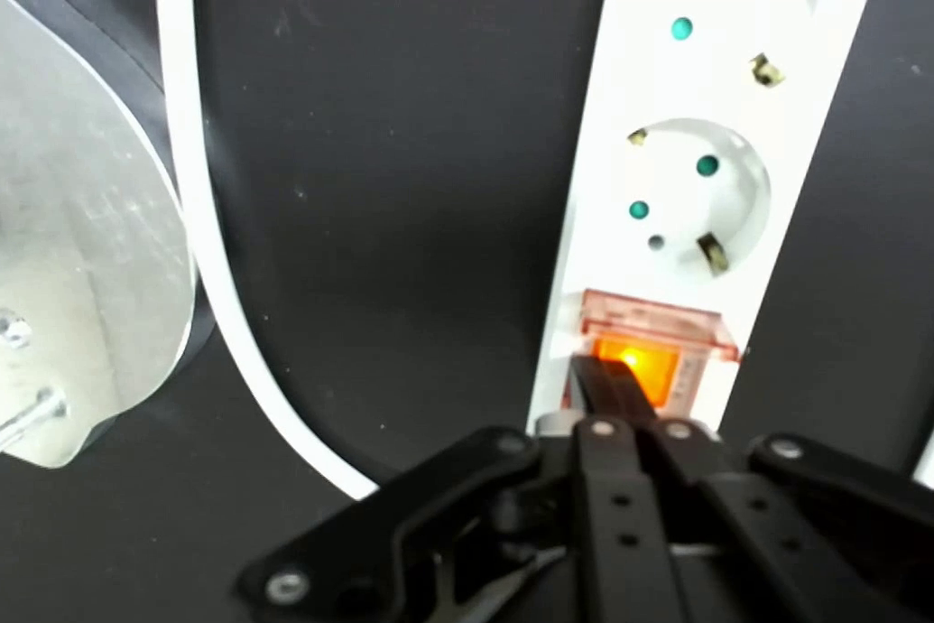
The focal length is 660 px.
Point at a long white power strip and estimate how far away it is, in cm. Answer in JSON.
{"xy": [716, 73], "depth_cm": 16.0}
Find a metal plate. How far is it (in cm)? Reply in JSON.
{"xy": [45, 245], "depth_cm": 21.0}
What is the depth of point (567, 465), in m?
0.12
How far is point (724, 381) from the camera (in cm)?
18.0
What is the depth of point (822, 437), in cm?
20.9
